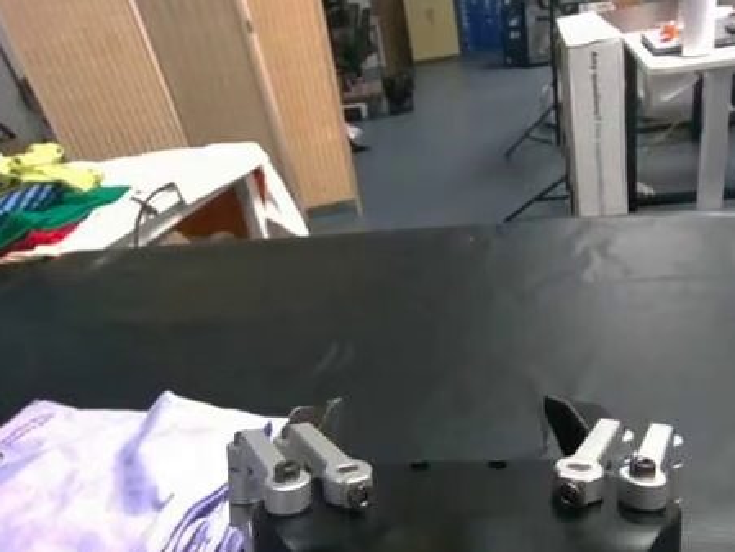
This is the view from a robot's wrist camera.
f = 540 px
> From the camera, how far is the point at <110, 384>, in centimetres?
~51.6 centimetres
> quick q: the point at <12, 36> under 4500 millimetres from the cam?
yes
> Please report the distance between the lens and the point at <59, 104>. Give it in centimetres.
~238.8 centimetres
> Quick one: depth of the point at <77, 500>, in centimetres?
~32.8 centimetres
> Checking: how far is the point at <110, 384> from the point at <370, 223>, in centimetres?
~236.2 centimetres
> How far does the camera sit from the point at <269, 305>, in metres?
~0.577 metres
